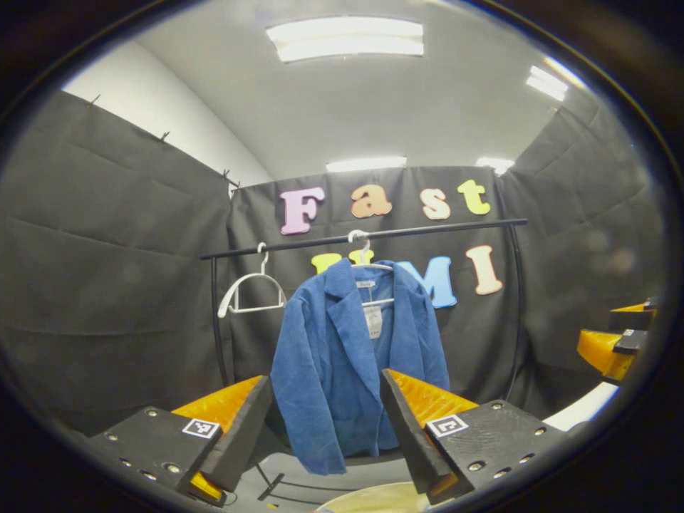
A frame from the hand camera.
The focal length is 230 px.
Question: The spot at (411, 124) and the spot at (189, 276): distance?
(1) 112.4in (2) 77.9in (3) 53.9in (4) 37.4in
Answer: 1

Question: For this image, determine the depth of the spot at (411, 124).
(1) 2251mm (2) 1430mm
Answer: 1

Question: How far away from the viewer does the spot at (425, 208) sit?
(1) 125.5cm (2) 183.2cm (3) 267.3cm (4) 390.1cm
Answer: 1

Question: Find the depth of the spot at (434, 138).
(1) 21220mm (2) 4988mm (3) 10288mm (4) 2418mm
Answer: 4

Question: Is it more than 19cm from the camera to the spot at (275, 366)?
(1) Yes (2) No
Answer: 1

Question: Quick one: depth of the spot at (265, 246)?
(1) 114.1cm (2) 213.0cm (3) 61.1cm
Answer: 3

